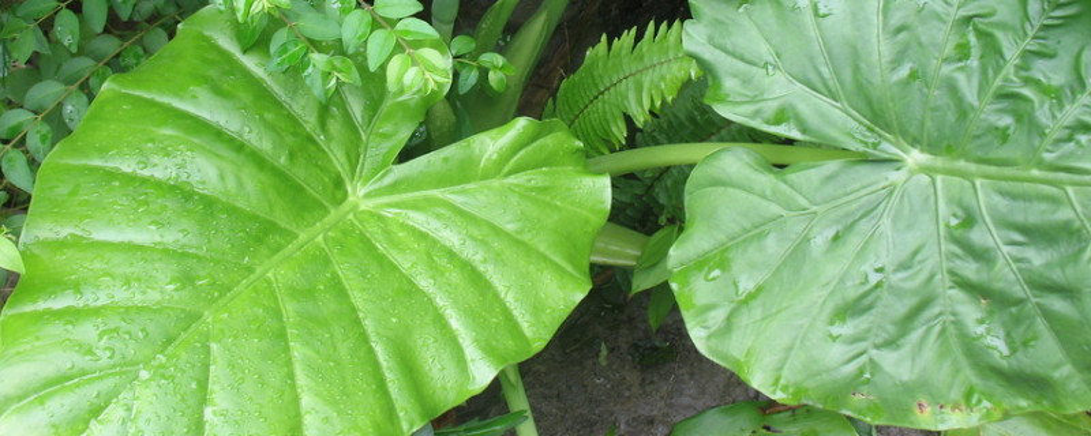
Input: Is the small green leaf near (653, 259) more than 0.07m wide, edge to edge? Answer yes or no.
Output: no
Input: Is the leaf midrib near (270, 266) more than 0.03m wide, edge to edge? Answer yes or no.
Output: no
Input: wondering how long the small green leaf near (653, 259) is
No need to be exact.
Output: It's 0.1m long.
Input: Along the viewing direction, how far away is the small green leaf near (653, 259)? No need to be exact.
Output: Depth: 1.3m.
